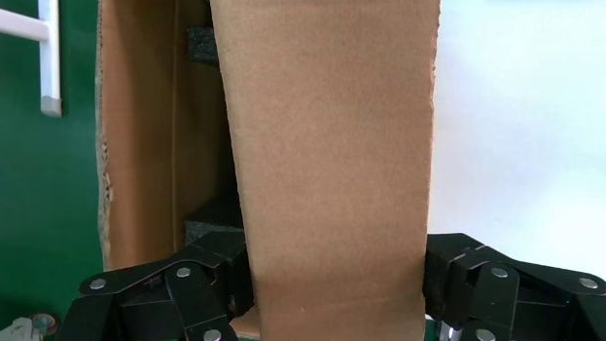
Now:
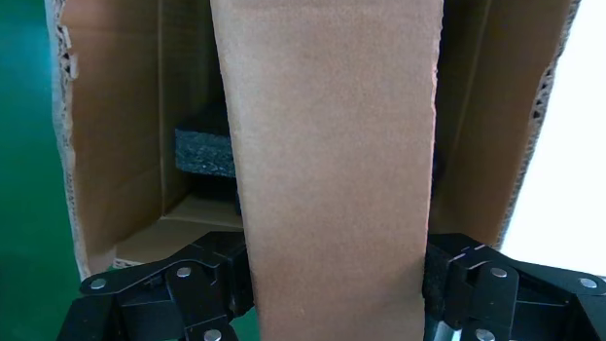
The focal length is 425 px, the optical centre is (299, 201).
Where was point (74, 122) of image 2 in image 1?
[112, 226]
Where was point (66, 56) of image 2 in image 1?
[107, 189]
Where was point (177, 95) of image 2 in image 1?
[187, 196]
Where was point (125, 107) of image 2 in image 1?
[146, 211]
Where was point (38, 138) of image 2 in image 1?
hidden
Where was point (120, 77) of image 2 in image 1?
[142, 193]
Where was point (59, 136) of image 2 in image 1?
[101, 235]
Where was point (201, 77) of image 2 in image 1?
[208, 179]
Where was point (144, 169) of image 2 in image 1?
[160, 249]
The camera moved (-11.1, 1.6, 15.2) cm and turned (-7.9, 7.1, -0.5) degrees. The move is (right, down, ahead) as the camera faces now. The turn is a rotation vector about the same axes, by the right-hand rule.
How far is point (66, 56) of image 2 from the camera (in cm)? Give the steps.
In image 1: (107, 189)
Lens distortion: small
Without the rotation = (107, 189) rotated by (7.9, -7.1, 0.5) degrees = (36, 125)
Disparity in y = 125 - 56 = 69 px
Pixels from centre = 125 - 201 = -76 px
Depth = (focal length × move down - pixels from centre × move ahead) / disparity = (425 × 1.6 - (-76) × 15.2) / 69 = (680 - (-1155.2)) / 69 = 1835.2 / 69 = 26.6 cm
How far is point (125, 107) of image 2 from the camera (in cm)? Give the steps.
In image 1: (146, 211)
Lens distortion: small
Without the rotation = (146, 211) rotated by (7.9, -7.1, 0.5) degrees = (82, 149)
Disparity in x = 82 - 125 = -43 px
Pixels from centre = 82 - 299 = -217 px
Depth = (focal length × move right - pixels from centre × move ahead) / disparity = (425 × (-11.1) - (-217) × 15.2) / (-43) = (-4717.5 - (-3298.4)) / (-43) = -1419.1 / (-43) = 33.0 cm
